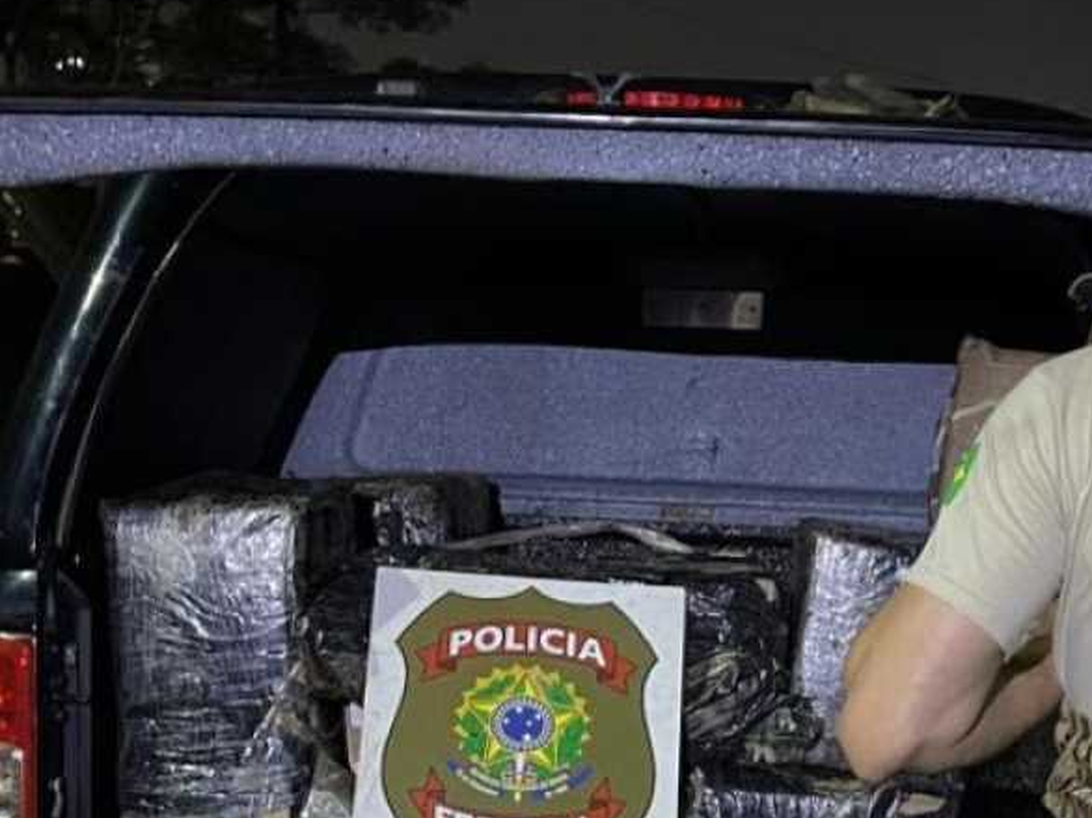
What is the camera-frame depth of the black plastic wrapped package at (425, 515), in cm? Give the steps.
Edges: (356, 493), (498, 489)
True span parallel to the image plane ≈ 28.5 cm
Span in the image = √((498 − 356)² + (493 − 489)²) = 142 px
Focal length ≈ 1900 px
Distance from the camera = focal length × true span ÷ span in the image = 1900 × 28.5 ÷ 142 = 381.3 cm
